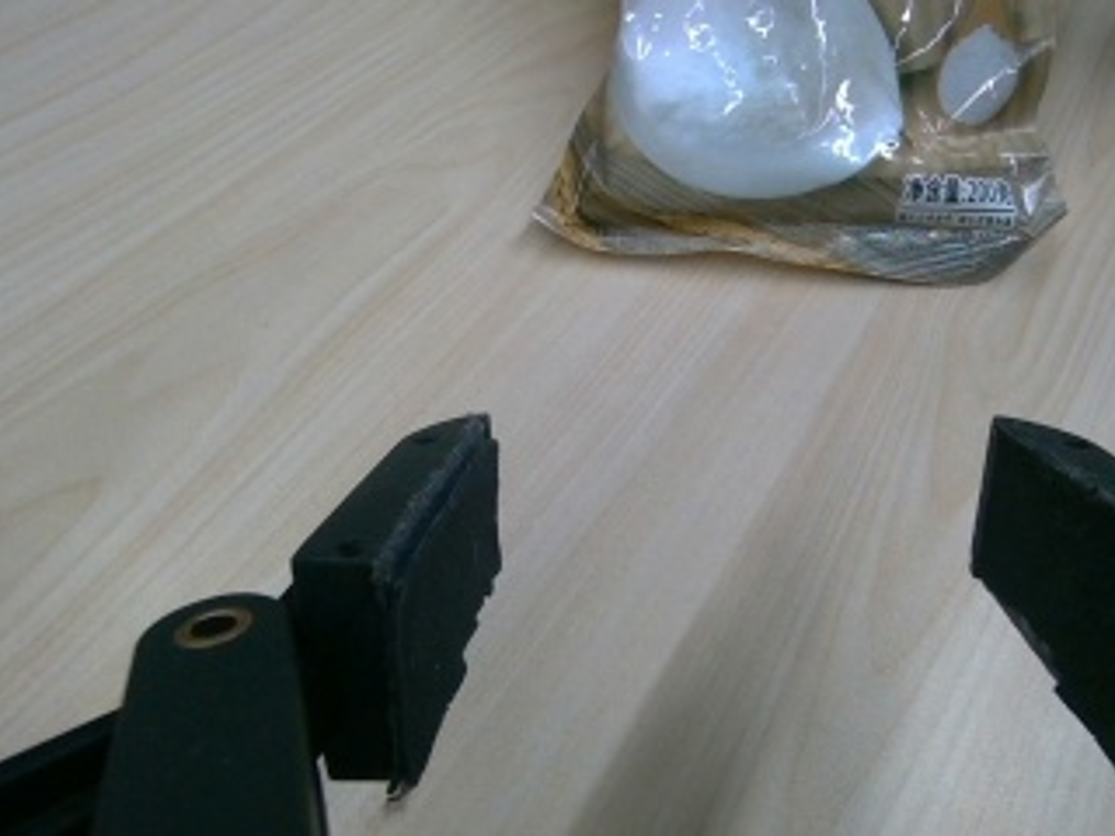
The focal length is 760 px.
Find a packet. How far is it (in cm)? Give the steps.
Pixel: (946, 200)
Opposite edges: (569, 141), (1040, 141)
Apparent span = 1040 - 569 = 471 px
Real span ~ 13.2 cm
Depth = focal length * real span / apparent span = 760 * 13.2 / 471 = 21.3 cm
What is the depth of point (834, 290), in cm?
21.4
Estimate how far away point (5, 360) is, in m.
0.186
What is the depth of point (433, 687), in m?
0.077
